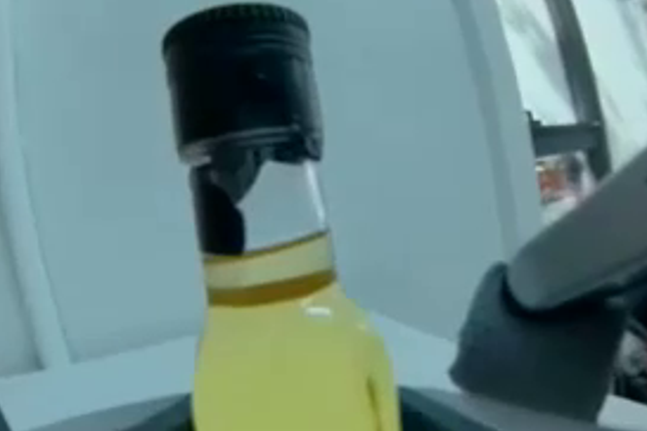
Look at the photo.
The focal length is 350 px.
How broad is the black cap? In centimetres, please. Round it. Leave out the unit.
3
